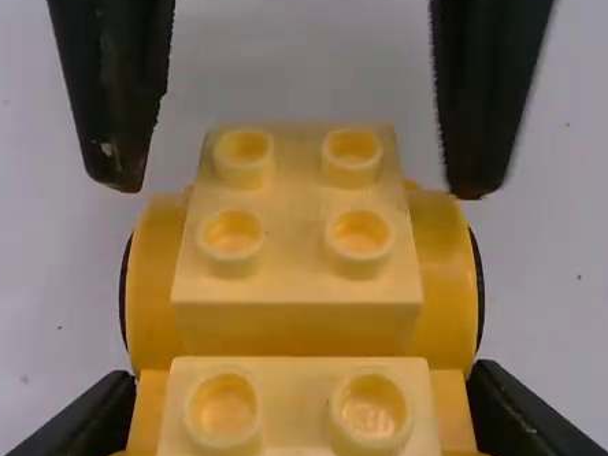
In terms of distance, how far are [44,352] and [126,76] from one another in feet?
0.222

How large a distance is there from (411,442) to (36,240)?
0.102 metres

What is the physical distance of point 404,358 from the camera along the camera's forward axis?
7.1cm

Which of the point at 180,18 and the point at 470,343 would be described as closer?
the point at 470,343

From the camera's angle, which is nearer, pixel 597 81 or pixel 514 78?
pixel 514 78

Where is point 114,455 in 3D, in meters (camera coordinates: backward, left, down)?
(-0.068, 0.024, 0.028)

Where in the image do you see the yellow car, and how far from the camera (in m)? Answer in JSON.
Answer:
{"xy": [299, 323], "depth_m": 0.074}

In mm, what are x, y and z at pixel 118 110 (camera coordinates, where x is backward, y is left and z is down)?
(-71, 25, -16)

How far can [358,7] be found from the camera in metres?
0.185

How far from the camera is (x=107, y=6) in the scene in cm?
6.7

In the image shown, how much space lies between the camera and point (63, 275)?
0.122m

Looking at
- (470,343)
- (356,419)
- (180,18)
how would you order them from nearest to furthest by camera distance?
1. (356,419)
2. (470,343)
3. (180,18)

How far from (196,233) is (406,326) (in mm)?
32

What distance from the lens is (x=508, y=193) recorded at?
0.441 ft

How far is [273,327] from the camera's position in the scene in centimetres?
7.4

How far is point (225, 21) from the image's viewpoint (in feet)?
0.593

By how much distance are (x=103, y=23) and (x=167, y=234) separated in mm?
36

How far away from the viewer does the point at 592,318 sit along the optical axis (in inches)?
4.49
